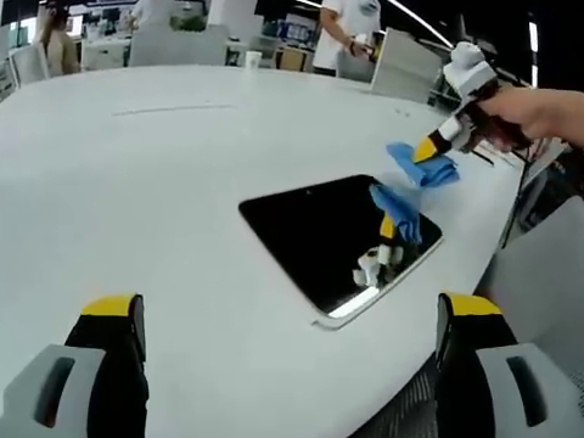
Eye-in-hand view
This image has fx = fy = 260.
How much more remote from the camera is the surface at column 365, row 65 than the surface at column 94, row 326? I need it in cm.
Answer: About 139.8 cm.
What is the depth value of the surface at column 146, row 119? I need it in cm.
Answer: About 43.9 cm.
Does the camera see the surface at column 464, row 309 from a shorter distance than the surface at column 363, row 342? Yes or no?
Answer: Yes.
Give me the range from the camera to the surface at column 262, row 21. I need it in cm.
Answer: About 393.5 cm.
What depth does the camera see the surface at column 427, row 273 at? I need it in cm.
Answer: About 26.7 cm.
